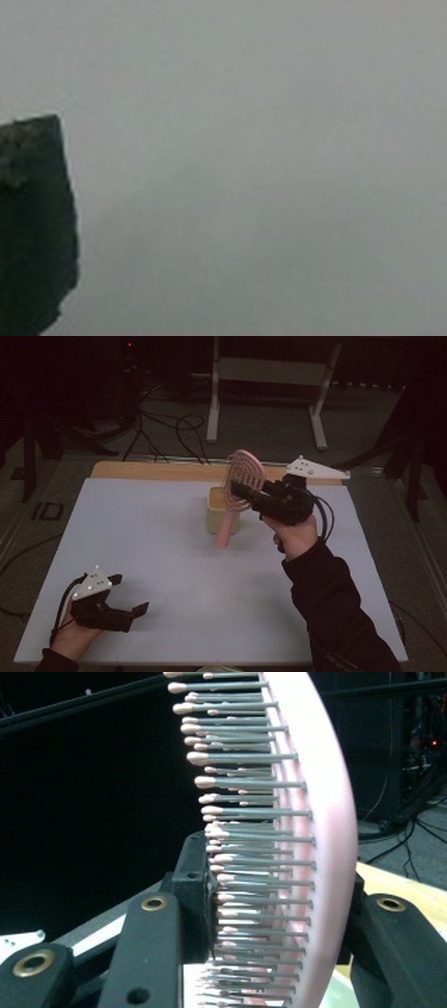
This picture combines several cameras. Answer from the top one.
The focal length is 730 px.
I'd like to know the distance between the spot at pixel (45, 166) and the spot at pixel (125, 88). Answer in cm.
Around 9.8 centimetres, point to point.
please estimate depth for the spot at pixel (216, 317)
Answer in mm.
Close to 148 millimetres.
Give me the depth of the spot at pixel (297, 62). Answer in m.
Roughly 0.185 metres.
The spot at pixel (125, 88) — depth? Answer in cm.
It's about 18.1 centimetres away.
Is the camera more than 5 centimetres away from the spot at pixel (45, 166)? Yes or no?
Yes
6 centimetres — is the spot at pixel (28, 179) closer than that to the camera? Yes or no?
No
